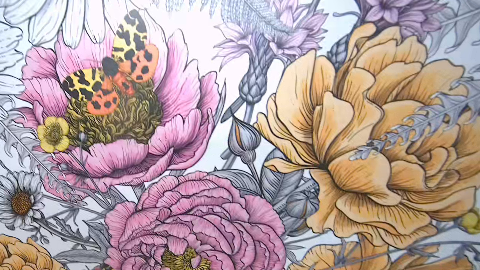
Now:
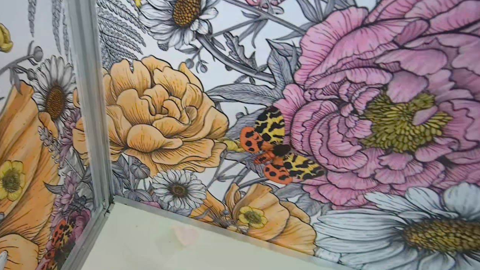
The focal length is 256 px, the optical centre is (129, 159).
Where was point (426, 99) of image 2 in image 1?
[191, 251]
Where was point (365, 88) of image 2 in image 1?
[155, 247]
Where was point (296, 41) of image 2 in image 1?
[102, 221]
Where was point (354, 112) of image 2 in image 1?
[157, 263]
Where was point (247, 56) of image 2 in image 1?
[74, 231]
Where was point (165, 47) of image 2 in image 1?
[12, 228]
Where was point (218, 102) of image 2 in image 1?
[64, 263]
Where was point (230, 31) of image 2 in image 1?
[57, 216]
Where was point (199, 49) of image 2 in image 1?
[39, 228]
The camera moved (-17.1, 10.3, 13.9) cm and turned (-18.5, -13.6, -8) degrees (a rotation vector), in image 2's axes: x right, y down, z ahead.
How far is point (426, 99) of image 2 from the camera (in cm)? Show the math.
Same point in image 1: (191, 251)
Lens distortion: small, but non-square pixels can throw off triangulation
Estimated depth ≈ 33.7 cm
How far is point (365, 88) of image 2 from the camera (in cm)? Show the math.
Same point in image 1: (155, 247)
Lens distortion: small, but non-square pixels can throw off triangulation
Estimated depth ≈ 35.6 cm
